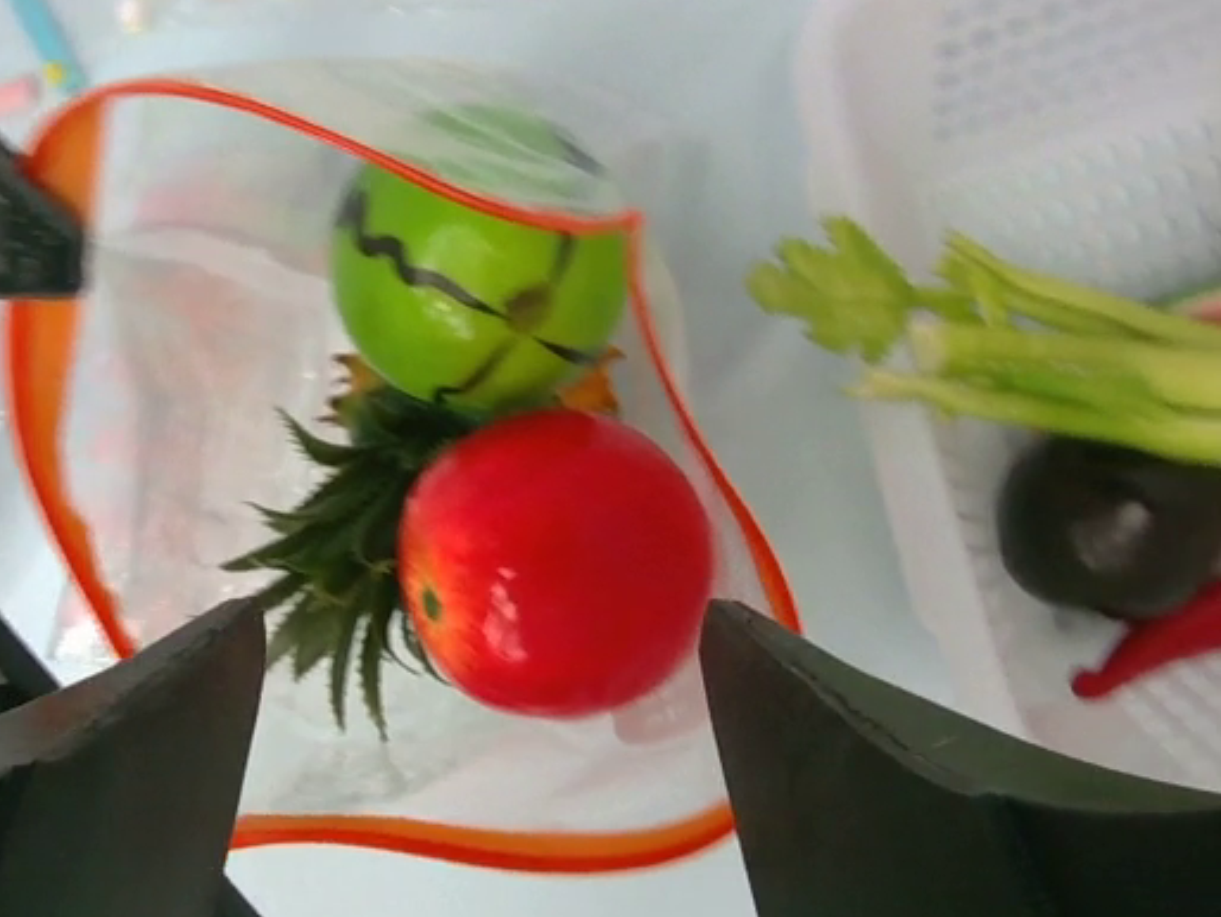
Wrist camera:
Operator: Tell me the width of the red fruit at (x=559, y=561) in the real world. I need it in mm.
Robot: About 80 millimetres, judging by the image.
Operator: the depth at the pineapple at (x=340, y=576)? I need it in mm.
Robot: It's roughly 282 millimetres from the lens.
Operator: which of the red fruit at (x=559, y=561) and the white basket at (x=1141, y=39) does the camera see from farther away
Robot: The white basket, by depth.
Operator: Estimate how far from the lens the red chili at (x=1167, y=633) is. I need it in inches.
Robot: The camera is 11.7 inches from the red chili at (x=1167, y=633).
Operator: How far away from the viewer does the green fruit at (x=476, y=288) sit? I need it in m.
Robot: That's 0.227 metres.
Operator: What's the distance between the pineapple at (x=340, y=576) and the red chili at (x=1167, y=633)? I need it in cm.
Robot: ~26.6 centimetres
